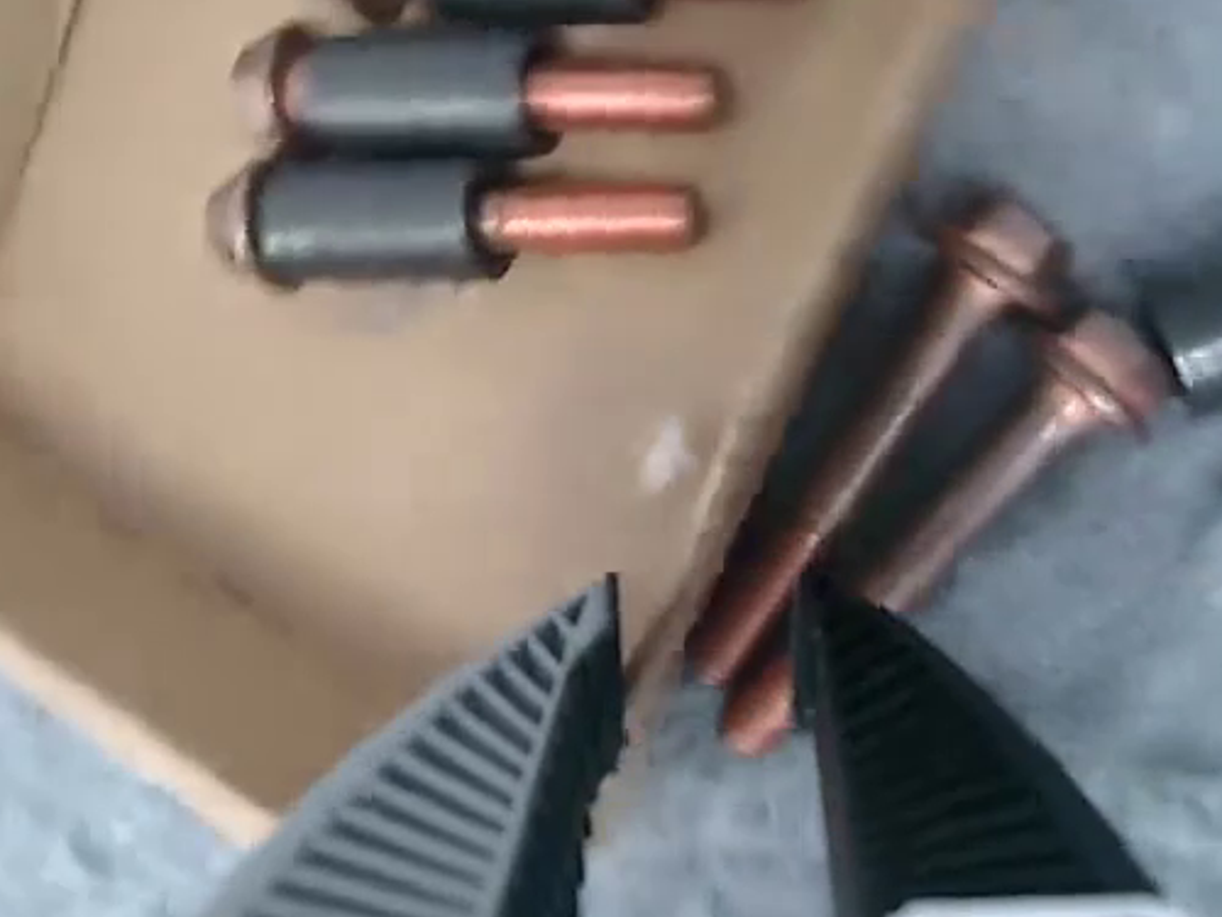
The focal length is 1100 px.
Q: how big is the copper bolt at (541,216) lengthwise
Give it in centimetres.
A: 3.3cm
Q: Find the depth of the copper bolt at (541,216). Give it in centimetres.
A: 15.5cm
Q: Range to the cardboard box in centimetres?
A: 18.2cm
